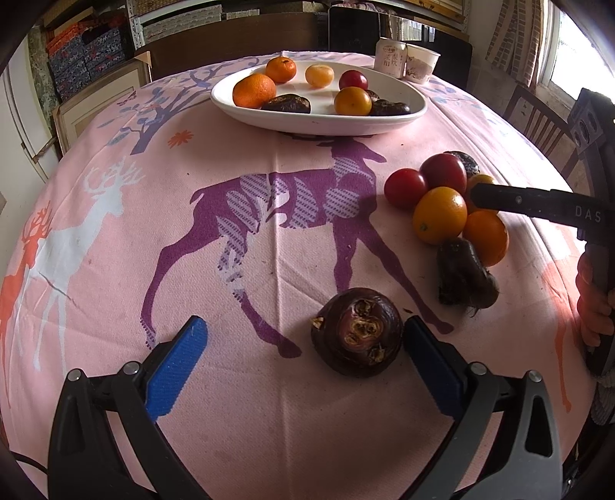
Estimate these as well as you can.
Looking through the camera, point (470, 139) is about 235 mm away.
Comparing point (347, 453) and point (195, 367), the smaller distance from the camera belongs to point (347, 453).
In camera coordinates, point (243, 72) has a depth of 261 mm.
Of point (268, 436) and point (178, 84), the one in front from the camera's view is point (268, 436).
